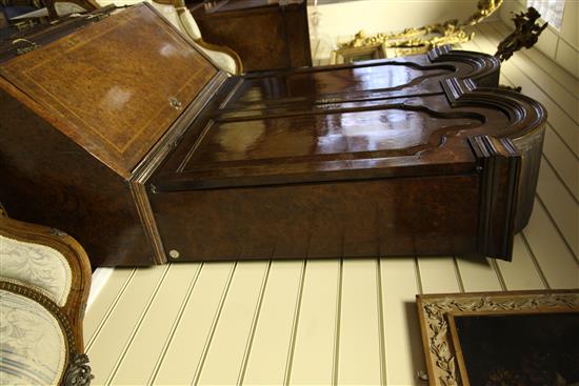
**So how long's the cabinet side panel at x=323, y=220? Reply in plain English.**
Roughly 0.92 metres at its longest.

